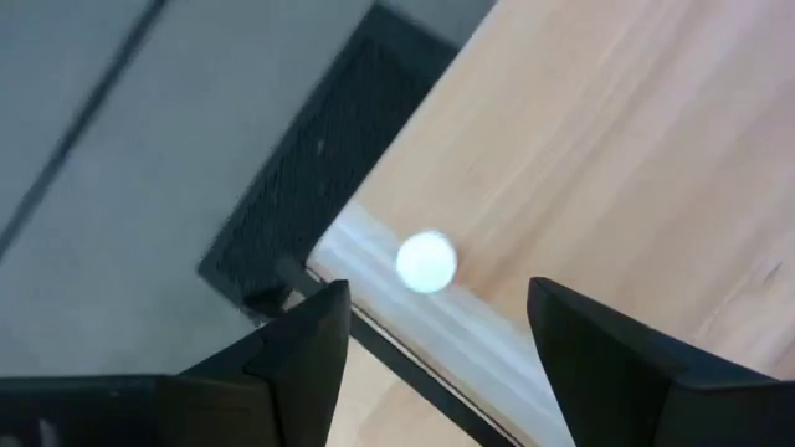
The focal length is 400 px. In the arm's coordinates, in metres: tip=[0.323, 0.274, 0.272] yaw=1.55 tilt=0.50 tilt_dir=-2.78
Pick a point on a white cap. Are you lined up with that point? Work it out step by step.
White cap: pixel (426, 261)
Spot straight below the gripper: (465, 284)
Error right in the picture ≈ -0.013 m
Error up in the picture ≈ 0.012 m
Picture right, in the arm's axes = (cos(yaw), sin(yaw)) = (cos(1.55), sin(1.55)) = (0.021, 1.000)
Picture up, in the arm's axes = (-sin(yaw), cos(yaw)) = (-1.000, 0.021)
Move = error right * picture right + error up * picture up = -0.013 * (0.021, 1.000) + 0.012 * (-1.000, 0.021) = (-0.012, -0.013) m
Target = tip + move = (0.323, 0.274) + (-0.012, -0.013) = (0.311, 0.261) m
Distance to move = sqrt((-0.012)^2 + (-0.013)^2) = 0.018 m
Lined up (within 0.02 m)? 0.018 < 0.02, so yes
